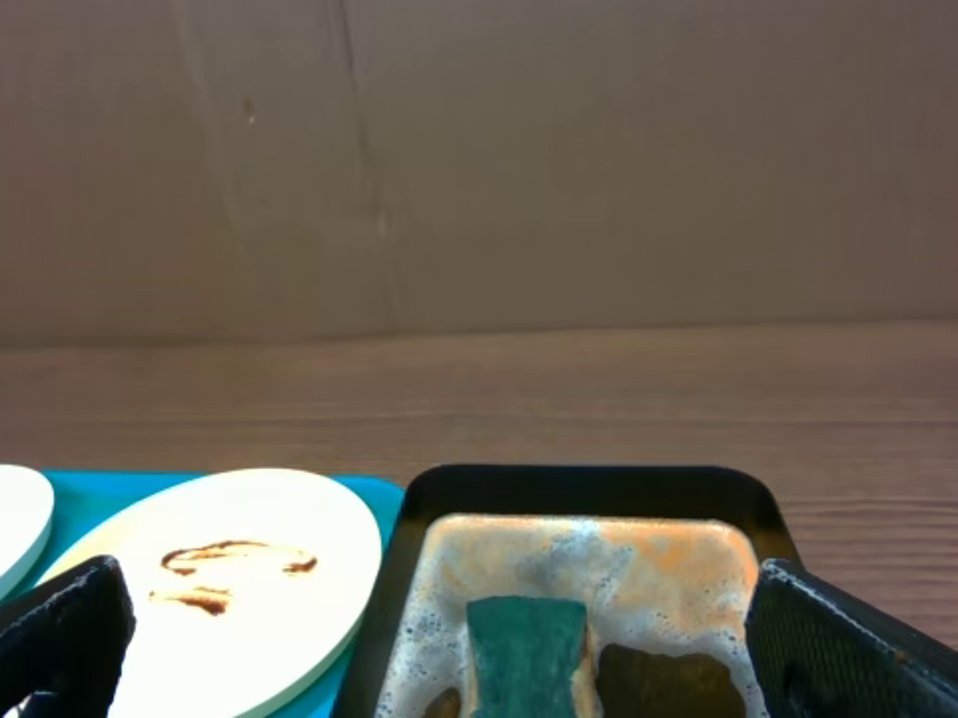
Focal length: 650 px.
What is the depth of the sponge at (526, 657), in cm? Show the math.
Actual size ≈ 4.7 cm
Edges: (472, 657), (585, 657)
Size in pixels = 585 - 472 = 113 px
Depth = focal length · actual size / size in pixels = 650 · 4.7 / 113 = 27.0 cm
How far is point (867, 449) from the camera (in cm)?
40.6
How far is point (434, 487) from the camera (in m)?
0.369
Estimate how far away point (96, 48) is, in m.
0.577
